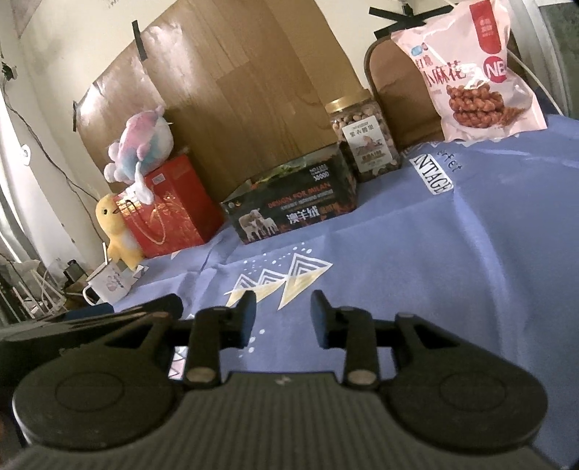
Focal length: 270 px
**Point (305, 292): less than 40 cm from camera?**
yes

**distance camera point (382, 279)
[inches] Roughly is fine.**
9 in

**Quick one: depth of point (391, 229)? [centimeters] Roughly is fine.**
29 cm

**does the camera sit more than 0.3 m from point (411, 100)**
yes

